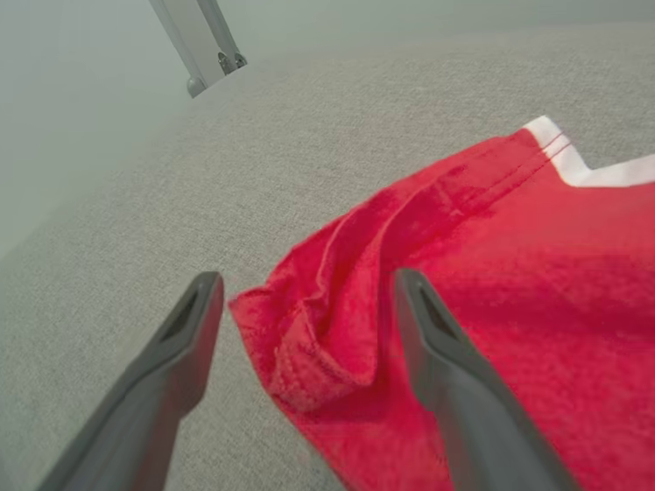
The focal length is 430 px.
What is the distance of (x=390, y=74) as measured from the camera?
14.17 inches

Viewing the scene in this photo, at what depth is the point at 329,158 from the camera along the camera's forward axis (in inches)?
11.64

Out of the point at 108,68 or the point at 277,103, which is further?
the point at 108,68

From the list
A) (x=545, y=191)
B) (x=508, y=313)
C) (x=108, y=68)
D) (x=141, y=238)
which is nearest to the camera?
(x=508, y=313)

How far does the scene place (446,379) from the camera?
0.252 ft

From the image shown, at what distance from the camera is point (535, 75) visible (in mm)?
285

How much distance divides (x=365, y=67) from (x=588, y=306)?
1.068 feet

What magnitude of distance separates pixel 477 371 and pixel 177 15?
42.20 inches

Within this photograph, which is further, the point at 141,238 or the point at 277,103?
the point at 277,103

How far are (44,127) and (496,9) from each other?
810 mm

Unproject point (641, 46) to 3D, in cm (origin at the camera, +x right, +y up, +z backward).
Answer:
(19.2, 12.2, -27.5)

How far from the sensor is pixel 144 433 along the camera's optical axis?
0.067 m

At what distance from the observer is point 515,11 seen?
0.638 metres

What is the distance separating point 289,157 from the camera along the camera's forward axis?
31.5 centimetres

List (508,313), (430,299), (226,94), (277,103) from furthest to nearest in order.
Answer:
(226,94)
(277,103)
(508,313)
(430,299)

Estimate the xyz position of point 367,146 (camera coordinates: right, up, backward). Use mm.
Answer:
(26, 66, -290)

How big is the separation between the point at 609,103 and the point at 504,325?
181 millimetres

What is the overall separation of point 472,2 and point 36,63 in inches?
29.76

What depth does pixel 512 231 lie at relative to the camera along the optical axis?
0.138 m

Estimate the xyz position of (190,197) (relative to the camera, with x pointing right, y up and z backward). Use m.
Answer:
(-0.107, 0.038, -0.331)

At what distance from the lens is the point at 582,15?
591 mm

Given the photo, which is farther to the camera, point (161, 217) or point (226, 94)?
point (226, 94)
